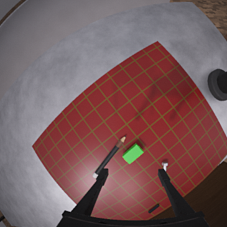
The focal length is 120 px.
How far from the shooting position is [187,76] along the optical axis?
0.24 metres

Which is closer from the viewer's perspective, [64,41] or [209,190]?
[64,41]

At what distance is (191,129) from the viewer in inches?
8.99

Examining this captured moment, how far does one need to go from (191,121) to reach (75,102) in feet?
0.91

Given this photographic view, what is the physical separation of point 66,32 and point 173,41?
0.42m

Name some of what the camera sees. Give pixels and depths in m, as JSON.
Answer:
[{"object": "marker", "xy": [109, 156], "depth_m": 0.242}, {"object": "bolt", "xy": [165, 165], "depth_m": 0.221}, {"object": "block", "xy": [132, 153], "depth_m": 0.226}]

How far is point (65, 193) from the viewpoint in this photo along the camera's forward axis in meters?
0.27

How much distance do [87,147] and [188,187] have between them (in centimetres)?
27.8

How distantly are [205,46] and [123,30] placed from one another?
0.24 metres

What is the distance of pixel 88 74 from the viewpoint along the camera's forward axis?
274 mm

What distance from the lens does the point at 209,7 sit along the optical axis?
31.97 inches

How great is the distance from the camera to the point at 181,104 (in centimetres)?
23.6

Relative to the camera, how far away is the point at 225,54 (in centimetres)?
22.0

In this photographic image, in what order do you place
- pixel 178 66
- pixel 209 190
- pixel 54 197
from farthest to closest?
pixel 209 190 → pixel 54 197 → pixel 178 66

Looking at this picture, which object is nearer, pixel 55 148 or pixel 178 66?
pixel 178 66

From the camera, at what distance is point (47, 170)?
277 mm

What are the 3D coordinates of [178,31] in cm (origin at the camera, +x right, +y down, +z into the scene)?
(17.0, -24.2, 24.8)

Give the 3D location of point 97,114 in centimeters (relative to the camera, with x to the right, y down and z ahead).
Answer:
(-3.6, 0.1, 26.3)
